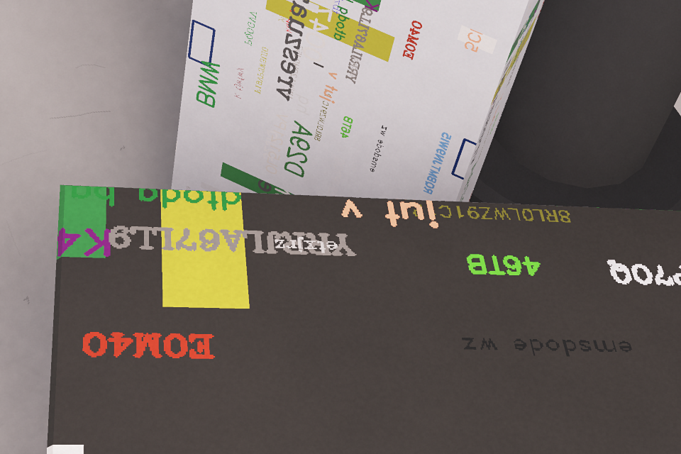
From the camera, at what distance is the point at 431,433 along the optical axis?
0.18 metres

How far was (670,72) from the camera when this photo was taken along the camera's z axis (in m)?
0.43

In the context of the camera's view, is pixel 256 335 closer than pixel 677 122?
Yes

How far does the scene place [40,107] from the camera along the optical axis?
49.5 centimetres

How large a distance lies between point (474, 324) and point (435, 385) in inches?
0.55

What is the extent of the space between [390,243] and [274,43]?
15.8cm

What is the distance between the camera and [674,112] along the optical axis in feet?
1.66

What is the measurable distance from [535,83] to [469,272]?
0.26 metres

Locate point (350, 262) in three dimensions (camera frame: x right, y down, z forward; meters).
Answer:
(0.002, 0.006, 0.200)

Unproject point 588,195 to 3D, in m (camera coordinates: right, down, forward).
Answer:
(0.091, -0.012, 0.466)

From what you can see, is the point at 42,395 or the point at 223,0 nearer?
the point at 223,0

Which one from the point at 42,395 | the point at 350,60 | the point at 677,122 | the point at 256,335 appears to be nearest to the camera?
the point at 256,335

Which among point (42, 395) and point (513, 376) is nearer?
point (513, 376)

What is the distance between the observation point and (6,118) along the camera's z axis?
487mm

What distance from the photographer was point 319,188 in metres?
0.38

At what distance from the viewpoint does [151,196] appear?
201 millimetres

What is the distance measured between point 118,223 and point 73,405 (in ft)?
0.11

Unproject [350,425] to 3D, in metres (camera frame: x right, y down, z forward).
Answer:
(0.001, 0.028, 0.180)

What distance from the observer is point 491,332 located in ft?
0.64

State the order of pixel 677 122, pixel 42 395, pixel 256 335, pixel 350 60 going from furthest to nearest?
pixel 677 122
pixel 42 395
pixel 350 60
pixel 256 335

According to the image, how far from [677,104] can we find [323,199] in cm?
39.3

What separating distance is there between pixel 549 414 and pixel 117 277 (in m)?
0.07

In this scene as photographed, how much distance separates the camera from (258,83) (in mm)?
362
